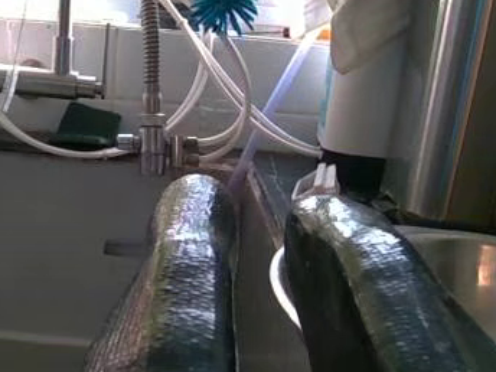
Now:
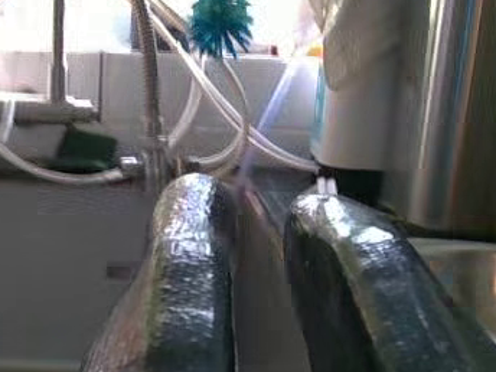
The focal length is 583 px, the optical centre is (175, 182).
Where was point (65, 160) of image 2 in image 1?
[66, 134]
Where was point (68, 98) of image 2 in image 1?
[72, 72]
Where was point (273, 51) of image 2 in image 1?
[285, 32]
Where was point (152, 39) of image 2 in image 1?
[154, 14]
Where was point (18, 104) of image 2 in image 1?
[20, 75]
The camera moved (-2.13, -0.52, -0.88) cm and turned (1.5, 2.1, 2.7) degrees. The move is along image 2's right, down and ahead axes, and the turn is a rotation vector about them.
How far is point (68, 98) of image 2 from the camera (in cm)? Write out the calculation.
Same point in image 1: (72, 72)
Lens distortion: small
Corrected for the turn = (72, 72) rotated by (-1.5, -2.1, -2.7) degrees = (46, 92)
Disparity in x = 46 - 68 = -22 px
Pixels from centre = 46 - 175 = -129 px
Depth = (focal length · move right - pixels from centre · move ahead) / disparity = (583 · (-2.13) - (-129) · (-0.88)) / (-22) = (-1241.79 - 113.52) / (-22) = -1355.31 / (-22) = 61.6 cm
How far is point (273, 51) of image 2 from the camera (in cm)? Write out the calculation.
Same point in image 1: (285, 32)
Lens distortion: small
Corrected for the turn = (285, 32) rotated by (-1.5, -2.1, -2.7) degrees = (256, 45)
Disparity in x = 256 - 273 = -17 px
Pixels from centre = 256 - 175 = 81 px
Depth = (focal length · move right - pixels from centre · move ahead) / disparity = (583 · (-2.13) - 81 · (-0.88)) / (-17) = (-1241.79 - (-71.28)) / (-17) = -1170.51 / (-17) = 68.9 cm
